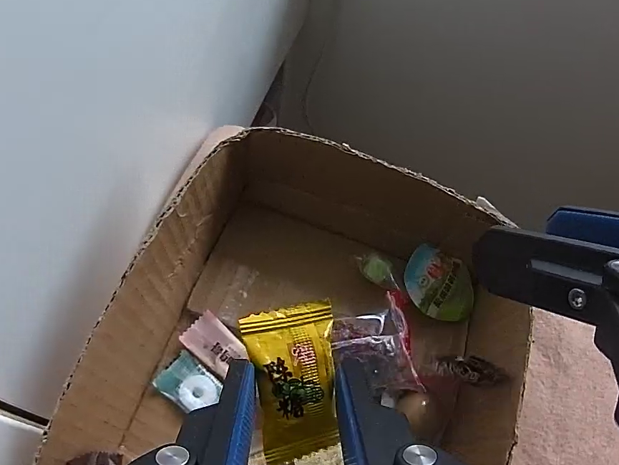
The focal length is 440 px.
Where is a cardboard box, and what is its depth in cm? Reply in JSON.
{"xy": [273, 218], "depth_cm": 25.8}
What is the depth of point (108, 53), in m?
0.156
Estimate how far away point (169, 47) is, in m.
0.211
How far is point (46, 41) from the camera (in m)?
0.116
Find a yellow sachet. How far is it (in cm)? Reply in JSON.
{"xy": [289, 344], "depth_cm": 12.7}
